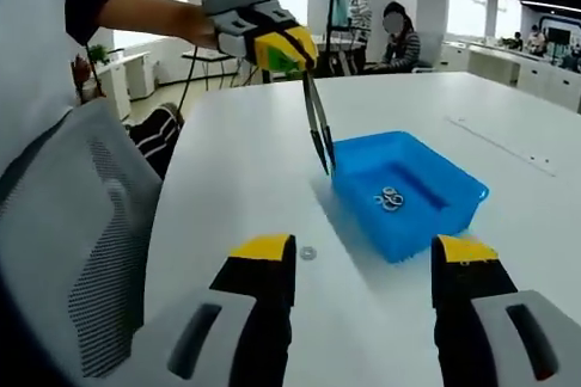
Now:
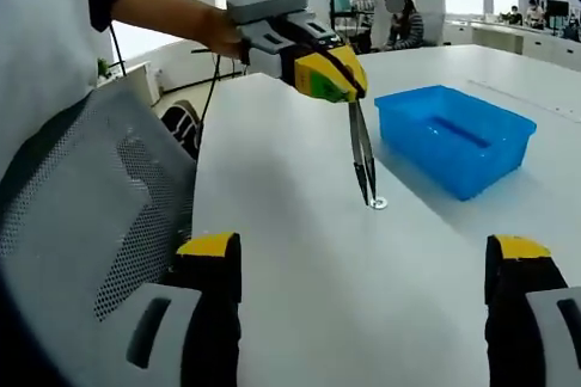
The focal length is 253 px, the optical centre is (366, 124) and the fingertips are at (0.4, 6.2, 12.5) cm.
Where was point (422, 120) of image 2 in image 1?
[378, 167]
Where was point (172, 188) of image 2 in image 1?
[137, 204]
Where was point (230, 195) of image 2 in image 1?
[187, 218]
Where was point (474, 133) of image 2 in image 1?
[428, 186]
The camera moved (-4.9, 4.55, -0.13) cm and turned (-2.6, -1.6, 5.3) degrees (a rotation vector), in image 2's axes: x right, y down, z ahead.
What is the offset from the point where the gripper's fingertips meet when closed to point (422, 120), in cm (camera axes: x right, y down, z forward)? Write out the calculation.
Match in image 1: (378, 167)
Lens distortion: small
Corrected for the turn = (378, 167) rotated by (2.6, 1.6, -5.3) degrees = (388, 154)
Disparity in x = 388 − 422 = -34 px
Pixels from centre = 388 − 366 = 22 px
Depth = (focal length × move right − pixels from centre × move ahead) ÷ disparity = (253 × (-4.9) − 22 × (-0.13)) ÷ (-34) = (-1239.7 − (-2.86)) ÷ (-34) = -1236.84 ÷ (-34) = 36.4 cm
Right of the camera ≈ 8.3 cm
Down from the camera ≈ -0.7 cm
From the fingertips = (right, down, depth) − fingertips = (8.3, -0.7, 36.4) − (0.4, 6.2, 12.5) = (7.9, -6.9, 23.9) cm
Would closing now pinch that exact spot? no
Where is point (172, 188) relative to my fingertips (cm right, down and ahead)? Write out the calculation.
Match in image 1: (137, 204)
Lens distortion: too large to triangulate
Depth by eye ≈ 23.7 cm
Right of the camera ≈ -23.8 cm
Down from the camera ≈ 7.8 cm
From the fingertips = (right, down, depth) − fingertips = (-23.8, 7.8, 23.7) − (0.4, 6.2, 12.5) = (-24.2, 1.6, 11.2) cm
Would closing now pinch that exact spot? no
